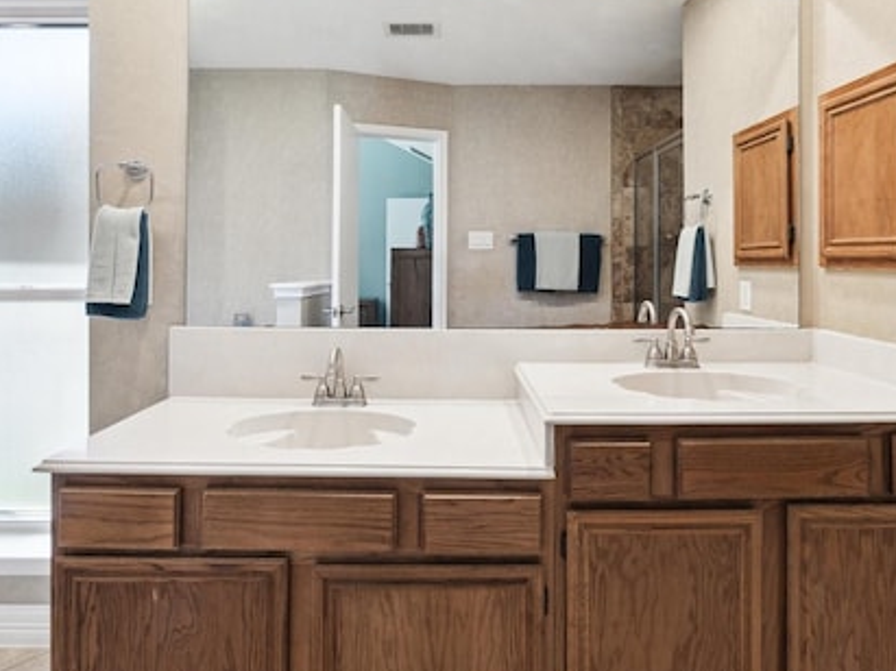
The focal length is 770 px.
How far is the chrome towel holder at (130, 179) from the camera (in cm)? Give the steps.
Opposite edges: (92, 183), (155, 183)
Physical span ≈ 18.2 cm
Span in pixels = 155 − 92 = 63 px
Distance from the camera = focal length × physical span ÷ span in pixels = 770 × 18.2 ÷ 63 = 222.4 cm
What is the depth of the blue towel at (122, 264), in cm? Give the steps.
Opposite edges: (124, 207), (116, 319)
Physical span ≈ 31.5 cm
Span in pixels = √((124 − 116)² + (319 − 207)²) = 112 px
Distance from the camera = focal length × physical span ÷ span in pixels = 770 × 31.5 ÷ 112 = 216.6 cm
